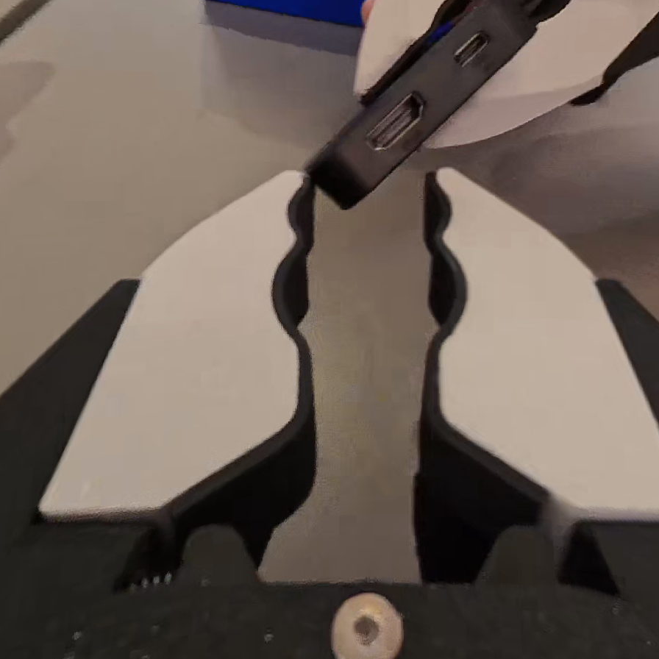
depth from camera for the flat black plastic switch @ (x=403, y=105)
From the viewpoint of this photo, the flat black plastic switch @ (x=403, y=105) is 11.9 cm away.

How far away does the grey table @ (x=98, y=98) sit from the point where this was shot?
The scene depth at the grey table @ (x=98, y=98) is 38.3 cm.

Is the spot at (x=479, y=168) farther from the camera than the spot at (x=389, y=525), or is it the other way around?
In this photo, of the spot at (x=479, y=168) and the spot at (x=389, y=525), the more distant one is the spot at (x=479, y=168).

